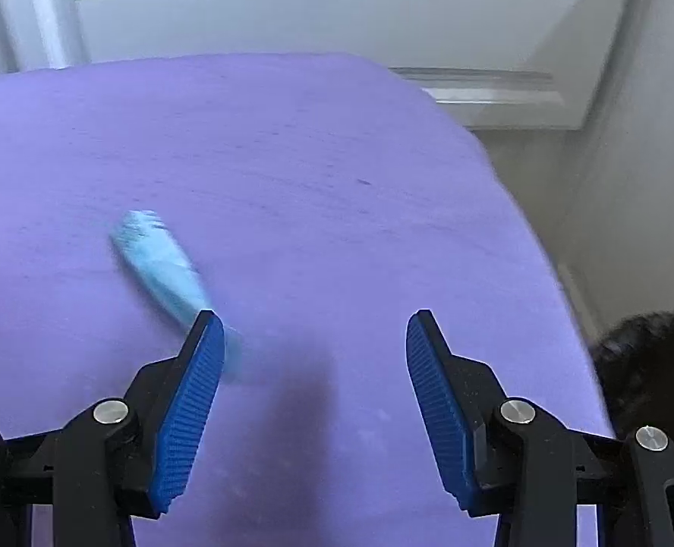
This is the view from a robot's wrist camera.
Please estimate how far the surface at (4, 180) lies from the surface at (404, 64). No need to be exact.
46 centimeters
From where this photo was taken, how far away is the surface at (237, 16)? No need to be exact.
43 centimeters
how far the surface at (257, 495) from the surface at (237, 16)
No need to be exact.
46 centimeters
